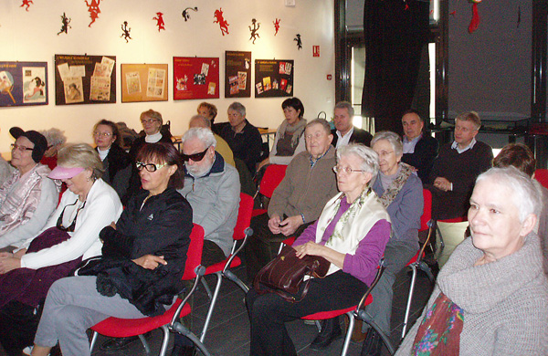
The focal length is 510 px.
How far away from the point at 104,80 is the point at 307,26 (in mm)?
4671

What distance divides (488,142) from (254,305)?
636cm

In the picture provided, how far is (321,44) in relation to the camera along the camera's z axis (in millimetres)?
10523

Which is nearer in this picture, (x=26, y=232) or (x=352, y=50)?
(x=26, y=232)

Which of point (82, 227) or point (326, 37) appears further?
point (326, 37)

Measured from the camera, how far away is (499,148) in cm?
787

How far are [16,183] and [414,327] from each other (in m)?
3.02

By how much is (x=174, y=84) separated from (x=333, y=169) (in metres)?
5.44

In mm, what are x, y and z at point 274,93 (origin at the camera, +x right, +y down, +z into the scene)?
(9, -1621, 9766)

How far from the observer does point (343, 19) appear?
34.9 ft

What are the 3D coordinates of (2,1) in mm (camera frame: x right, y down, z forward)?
(-3173, -2064, 5945)

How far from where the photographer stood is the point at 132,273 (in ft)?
8.59

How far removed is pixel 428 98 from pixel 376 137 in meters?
5.49

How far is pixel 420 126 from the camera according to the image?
5465mm

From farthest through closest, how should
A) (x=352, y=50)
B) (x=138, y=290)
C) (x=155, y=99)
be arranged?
(x=352, y=50) → (x=155, y=99) → (x=138, y=290)

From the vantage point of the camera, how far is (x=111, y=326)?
8.44ft

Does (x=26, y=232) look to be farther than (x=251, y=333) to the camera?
Yes

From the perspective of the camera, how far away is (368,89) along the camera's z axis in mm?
9469

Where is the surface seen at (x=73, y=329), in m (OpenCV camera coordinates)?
(-1.01, 0.77, 2.56)

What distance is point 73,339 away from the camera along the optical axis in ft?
8.44

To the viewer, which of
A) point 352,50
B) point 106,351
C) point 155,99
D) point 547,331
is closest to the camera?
point 547,331

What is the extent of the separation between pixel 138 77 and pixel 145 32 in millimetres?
671

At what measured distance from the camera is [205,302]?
406 cm
